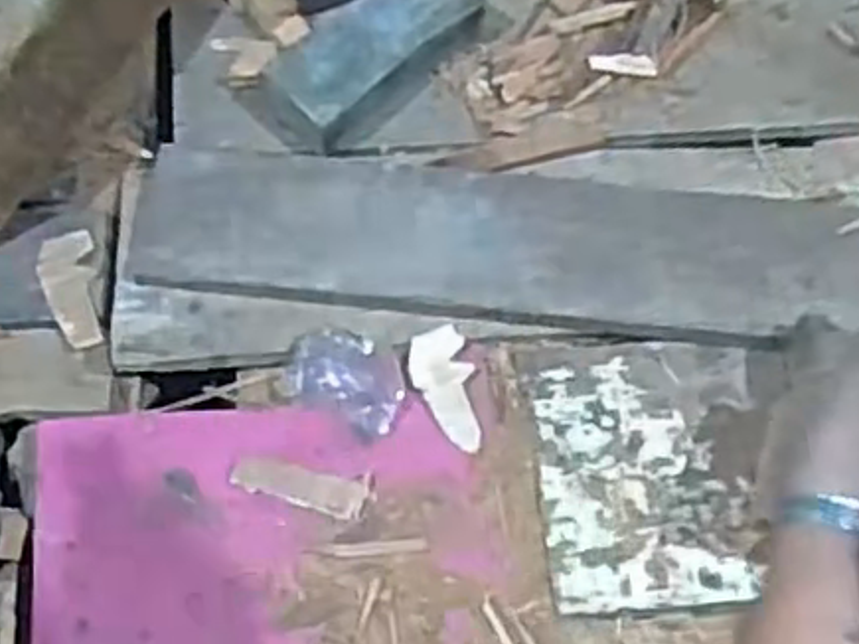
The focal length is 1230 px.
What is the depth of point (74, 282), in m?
0.794
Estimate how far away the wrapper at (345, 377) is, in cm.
77.7
